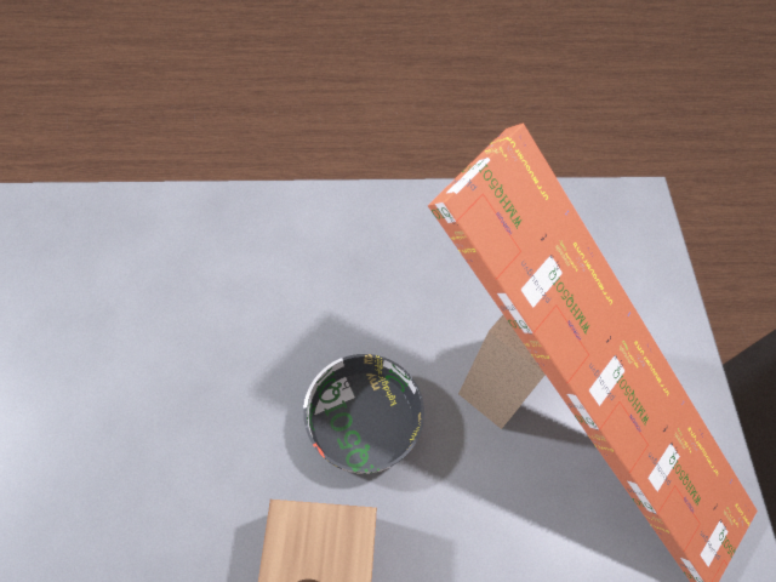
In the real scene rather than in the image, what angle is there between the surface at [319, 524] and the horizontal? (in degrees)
0 degrees
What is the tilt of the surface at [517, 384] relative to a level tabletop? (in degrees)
90 degrees
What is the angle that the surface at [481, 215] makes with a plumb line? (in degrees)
53 degrees
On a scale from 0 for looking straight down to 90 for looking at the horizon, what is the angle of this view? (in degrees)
27 degrees
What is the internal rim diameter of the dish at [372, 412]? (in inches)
2 inches
